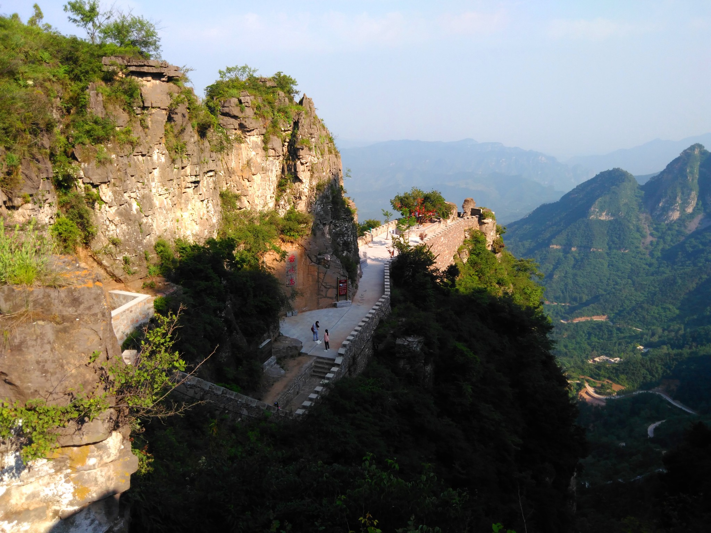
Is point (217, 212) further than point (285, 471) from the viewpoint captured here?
Yes

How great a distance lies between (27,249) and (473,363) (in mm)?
15921

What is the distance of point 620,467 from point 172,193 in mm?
30741

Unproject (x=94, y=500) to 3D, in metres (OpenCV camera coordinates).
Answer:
(-2.87, 2.57, 4.99)

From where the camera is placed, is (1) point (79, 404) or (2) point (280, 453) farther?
(2) point (280, 453)

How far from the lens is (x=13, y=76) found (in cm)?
1205

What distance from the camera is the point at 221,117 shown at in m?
19.0

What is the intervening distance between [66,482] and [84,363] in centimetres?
129

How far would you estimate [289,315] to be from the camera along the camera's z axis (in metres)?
20.2

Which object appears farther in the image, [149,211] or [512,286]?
[512,286]

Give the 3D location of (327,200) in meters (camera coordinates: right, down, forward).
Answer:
(-1.35, -3.25, 22.17)

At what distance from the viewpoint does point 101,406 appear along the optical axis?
495cm

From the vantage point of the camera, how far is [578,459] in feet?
62.1

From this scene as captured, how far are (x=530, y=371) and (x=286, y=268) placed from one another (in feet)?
39.4

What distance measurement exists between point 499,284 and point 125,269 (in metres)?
27.3

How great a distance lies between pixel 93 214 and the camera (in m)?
13.1

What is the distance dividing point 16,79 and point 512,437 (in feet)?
61.4

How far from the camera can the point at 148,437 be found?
351 inches

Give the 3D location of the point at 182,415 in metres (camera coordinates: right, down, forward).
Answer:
(-3.31, 2.84, 8.66)

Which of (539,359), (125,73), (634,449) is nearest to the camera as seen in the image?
(125,73)

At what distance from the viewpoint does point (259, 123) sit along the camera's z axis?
790 inches

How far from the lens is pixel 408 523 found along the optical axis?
240 inches

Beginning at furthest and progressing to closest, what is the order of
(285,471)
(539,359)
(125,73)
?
(539,359), (125,73), (285,471)
